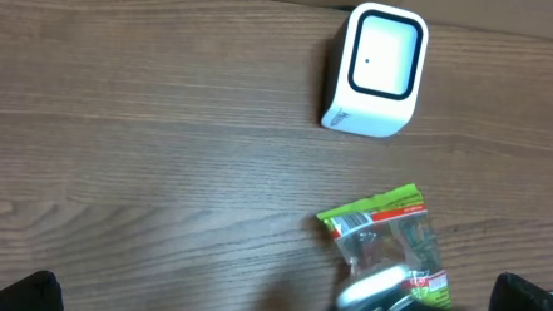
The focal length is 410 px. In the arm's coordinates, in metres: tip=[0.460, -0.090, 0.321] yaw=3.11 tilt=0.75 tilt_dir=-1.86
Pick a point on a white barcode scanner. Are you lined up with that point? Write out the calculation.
White barcode scanner: at (375, 63)
Spot straight below the gripper: (190, 270)
Offset right in the picture ≈ 0.170 m
Offset up in the picture ≈ 0.206 m
Picture right, in the arm's axes = (cos(yaw), sin(yaw)) = (cos(3.11), sin(3.11)) = (-1.000, 0.032)
Picture up, in the arm's axes = (-sin(yaw), cos(yaw)) = (-0.032, -1.000)
Move = offset right · picture right + offset up · picture up = 0.170 · (-1.000, 0.032) + 0.206 · (-0.032, -1.000) = (-0.177, -0.201) m
Goal = tip + move = (0.460, -0.090) + (-0.177, -0.201) = (0.283, -0.291) m
Length of the move = √((-0.177)² + (-0.201)²) = 0.268 m
Lined up (within 0.02 m)? 0.268 ≥ 0.02, so no
